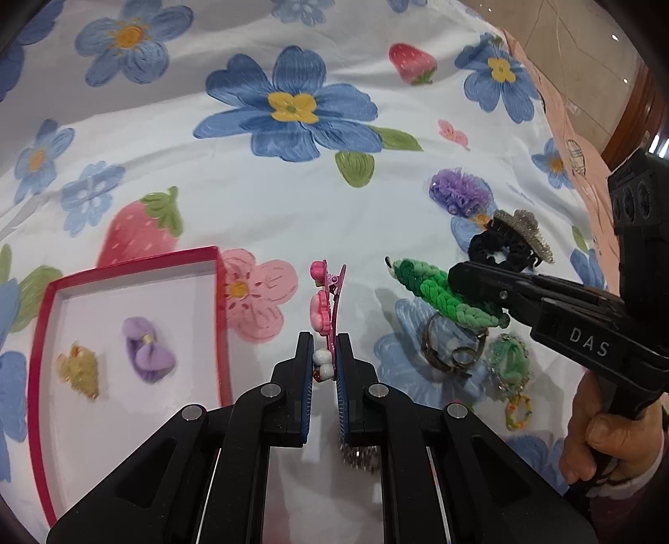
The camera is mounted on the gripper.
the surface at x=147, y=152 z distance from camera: 24.3 centimeters
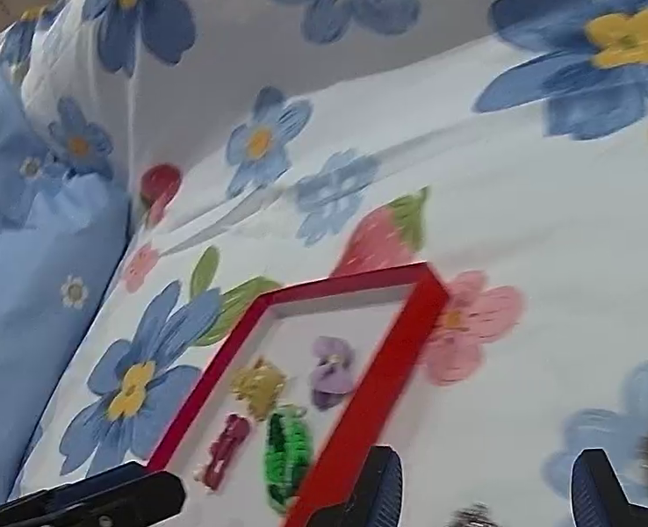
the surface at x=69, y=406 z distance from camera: 66.1 centimeters
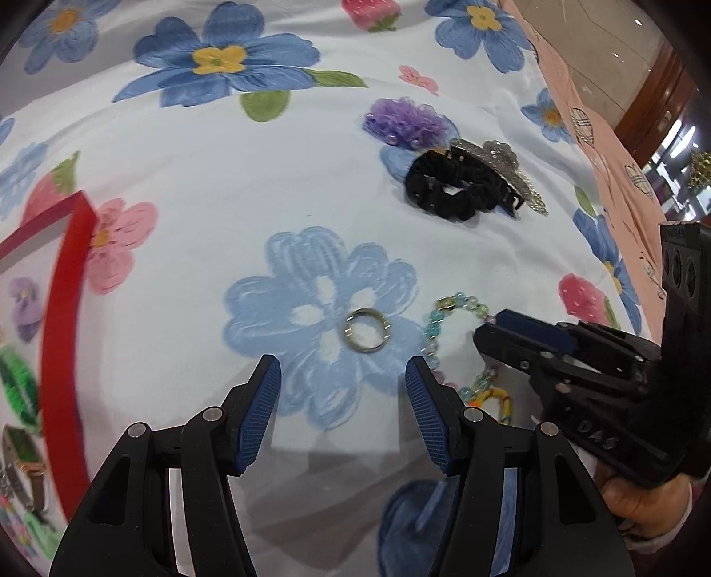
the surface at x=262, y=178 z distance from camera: 17.4 centimeters
